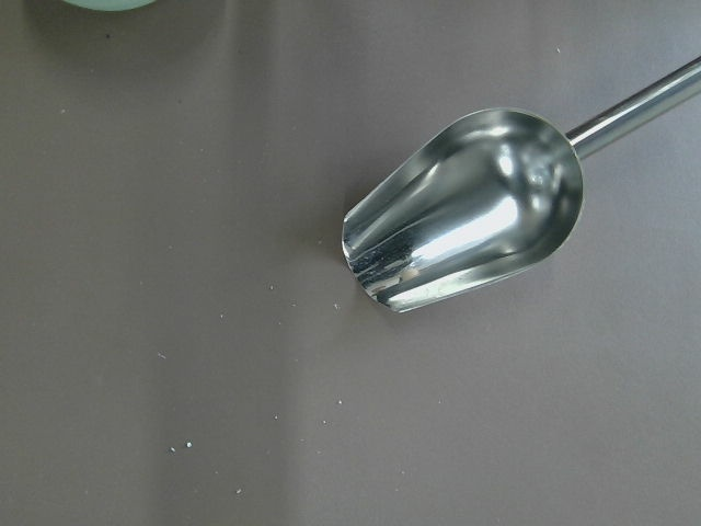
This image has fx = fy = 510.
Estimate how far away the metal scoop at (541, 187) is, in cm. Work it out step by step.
True size ≈ 8.5 cm
Opposite edges: (490, 109), (570, 231)
Size in the image = √((570 − 490)² + (231 − 109)²) = 146 px
Distance = focal length × true size ÷ size in the image = 510 × 8.5 ÷ 146 = 29.7 cm
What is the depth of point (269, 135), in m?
0.335
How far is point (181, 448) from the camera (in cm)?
33.2
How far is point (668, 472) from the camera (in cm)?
33.2
